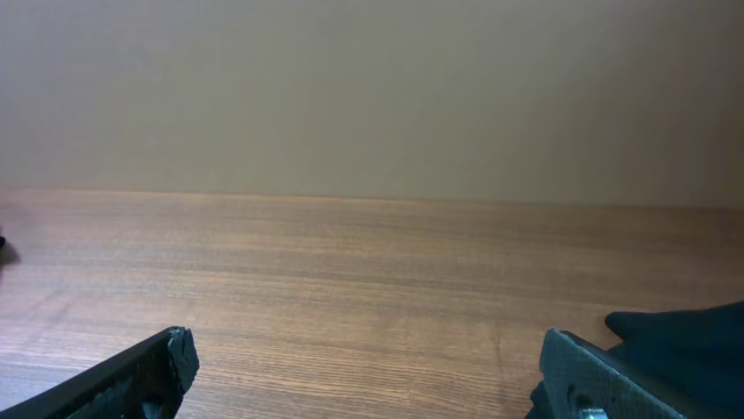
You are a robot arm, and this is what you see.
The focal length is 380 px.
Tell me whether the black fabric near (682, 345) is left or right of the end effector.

Right, as far as I can tell.

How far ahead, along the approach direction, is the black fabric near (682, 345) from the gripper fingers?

162 mm from the fingertips.

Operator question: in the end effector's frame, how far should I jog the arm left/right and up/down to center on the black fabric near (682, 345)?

You'd move 256 mm to the right and 158 mm down.

